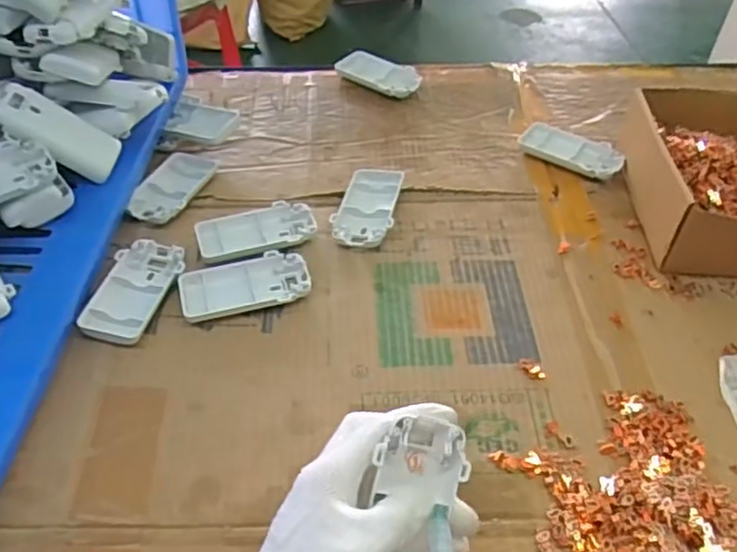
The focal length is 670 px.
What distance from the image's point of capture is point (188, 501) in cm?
39.6

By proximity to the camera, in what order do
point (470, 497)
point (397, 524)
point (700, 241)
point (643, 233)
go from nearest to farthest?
point (397, 524) < point (470, 497) < point (700, 241) < point (643, 233)

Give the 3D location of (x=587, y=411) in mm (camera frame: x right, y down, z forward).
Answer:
(145, 90, 442)

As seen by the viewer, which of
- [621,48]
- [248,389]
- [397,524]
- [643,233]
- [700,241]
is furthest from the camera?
[621,48]

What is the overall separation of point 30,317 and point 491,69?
1.769ft

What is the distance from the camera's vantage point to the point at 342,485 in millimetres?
335

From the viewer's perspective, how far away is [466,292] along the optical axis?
512 mm

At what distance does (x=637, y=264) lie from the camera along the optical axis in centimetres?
53.3

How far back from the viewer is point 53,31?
50.7 centimetres

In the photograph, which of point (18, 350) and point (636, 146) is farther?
point (636, 146)

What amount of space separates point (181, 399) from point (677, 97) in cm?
49.4

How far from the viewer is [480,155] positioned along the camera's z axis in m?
0.635

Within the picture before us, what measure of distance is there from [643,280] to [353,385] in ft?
0.811

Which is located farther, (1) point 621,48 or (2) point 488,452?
(1) point 621,48

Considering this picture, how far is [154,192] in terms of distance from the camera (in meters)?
0.574

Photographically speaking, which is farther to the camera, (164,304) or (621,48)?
(621,48)

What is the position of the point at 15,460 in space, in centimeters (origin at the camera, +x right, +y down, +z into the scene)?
(-21.0, 11.0, 39.8)

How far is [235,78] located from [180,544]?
50.2 centimetres

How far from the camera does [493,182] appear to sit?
0.607 metres

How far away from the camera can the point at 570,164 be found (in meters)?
0.611

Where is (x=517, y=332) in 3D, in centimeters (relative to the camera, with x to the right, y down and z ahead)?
(10.8, 4.1, 48.5)

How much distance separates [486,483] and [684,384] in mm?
162

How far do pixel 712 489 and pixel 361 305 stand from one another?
25.8 centimetres
